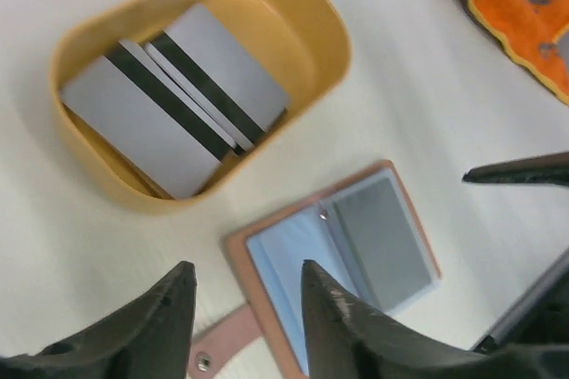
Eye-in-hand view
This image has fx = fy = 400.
Where does the tan oval raised-rim tray at <317, 52> sit laterally compared with the fingertips (centimetres)? Leave out the unit. Count right as positive.
=> 5.1
How far does the hand need to go straight ahead to be even with the tan oval raised-rim tray at <317, 52> (centimetres)? Leave out the unit.
=> 19.9
